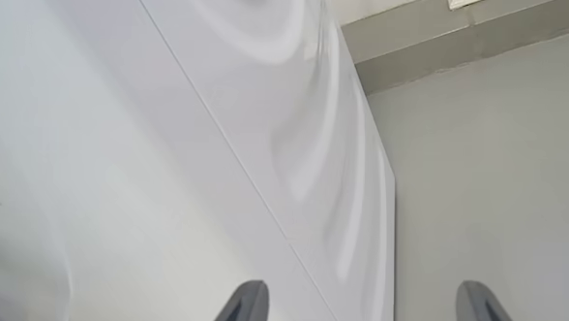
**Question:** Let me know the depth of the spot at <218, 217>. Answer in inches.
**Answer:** 9.3 in

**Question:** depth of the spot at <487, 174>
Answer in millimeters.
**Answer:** 615 mm

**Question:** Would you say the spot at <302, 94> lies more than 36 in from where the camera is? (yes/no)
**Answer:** no

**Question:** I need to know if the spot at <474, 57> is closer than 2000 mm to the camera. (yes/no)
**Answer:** yes

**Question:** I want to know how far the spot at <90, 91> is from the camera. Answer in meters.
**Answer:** 0.199 m

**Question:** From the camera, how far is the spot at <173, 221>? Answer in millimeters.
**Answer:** 235 mm

